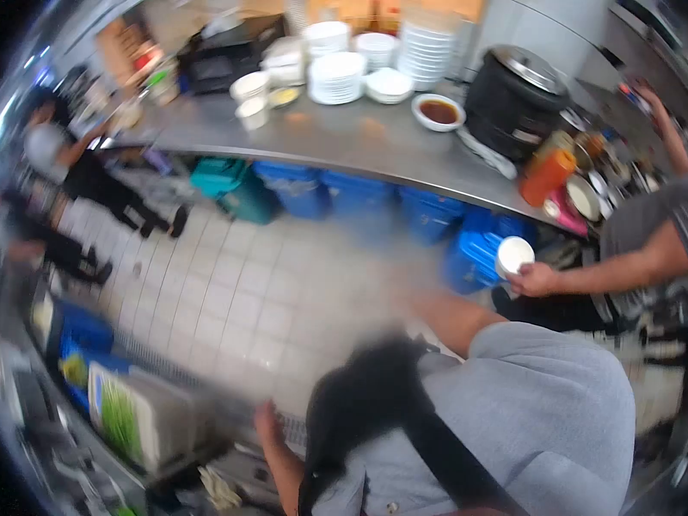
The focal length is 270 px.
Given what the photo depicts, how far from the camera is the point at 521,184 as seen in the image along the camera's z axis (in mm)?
702

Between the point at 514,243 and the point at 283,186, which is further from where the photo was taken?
the point at 283,186

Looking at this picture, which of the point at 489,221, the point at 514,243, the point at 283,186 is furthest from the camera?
the point at 283,186

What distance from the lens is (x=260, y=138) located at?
0.889 meters

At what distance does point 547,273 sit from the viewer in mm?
498

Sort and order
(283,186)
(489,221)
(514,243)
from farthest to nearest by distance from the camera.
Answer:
(283,186) > (489,221) > (514,243)

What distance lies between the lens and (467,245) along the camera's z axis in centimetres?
92.3

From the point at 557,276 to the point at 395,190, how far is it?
0.692 m

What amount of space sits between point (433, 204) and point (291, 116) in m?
0.658

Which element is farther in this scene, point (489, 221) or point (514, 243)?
point (489, 221)

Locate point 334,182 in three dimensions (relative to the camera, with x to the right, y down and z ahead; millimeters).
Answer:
(-40, -316, 1079)

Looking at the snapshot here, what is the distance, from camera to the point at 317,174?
103.0 cm

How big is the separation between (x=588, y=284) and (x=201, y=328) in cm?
176.8

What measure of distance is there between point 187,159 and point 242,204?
0.423 meters

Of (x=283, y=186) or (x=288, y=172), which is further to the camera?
(x=283, y=186)

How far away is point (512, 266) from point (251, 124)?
980 mm

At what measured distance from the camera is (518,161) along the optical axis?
678mm

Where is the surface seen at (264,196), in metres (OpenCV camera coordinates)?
(-0.415, -0.313, 1.303)

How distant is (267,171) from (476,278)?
974 mm

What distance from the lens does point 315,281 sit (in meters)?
1.470

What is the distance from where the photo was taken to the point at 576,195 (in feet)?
1.923

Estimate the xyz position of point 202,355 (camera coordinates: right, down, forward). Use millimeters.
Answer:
(-860, 579, 1355)

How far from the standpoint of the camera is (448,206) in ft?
3.300
